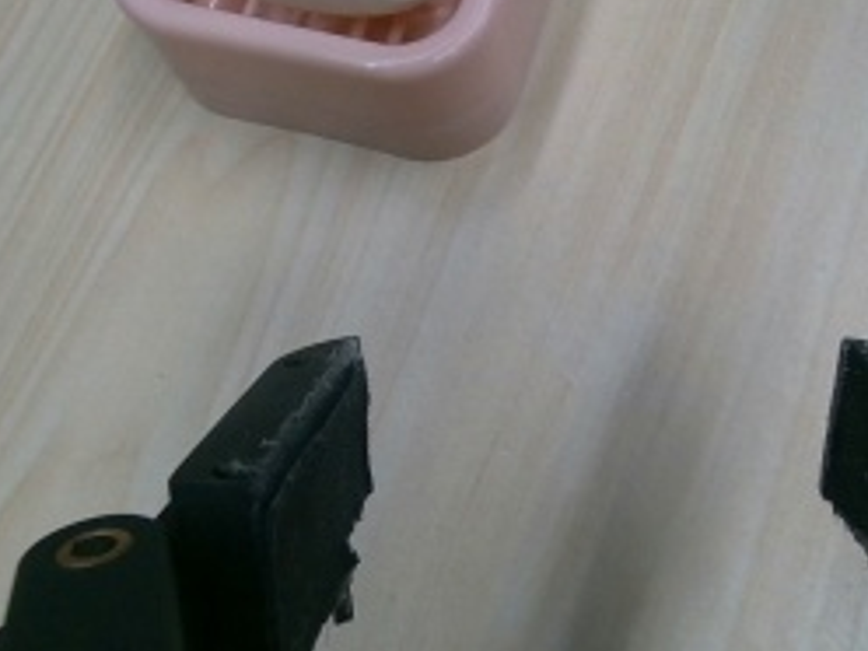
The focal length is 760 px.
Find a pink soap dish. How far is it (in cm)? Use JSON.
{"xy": [400, 85], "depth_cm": 14.9}
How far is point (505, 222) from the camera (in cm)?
17.2
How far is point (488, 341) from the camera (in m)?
0.166
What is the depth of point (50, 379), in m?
0.171
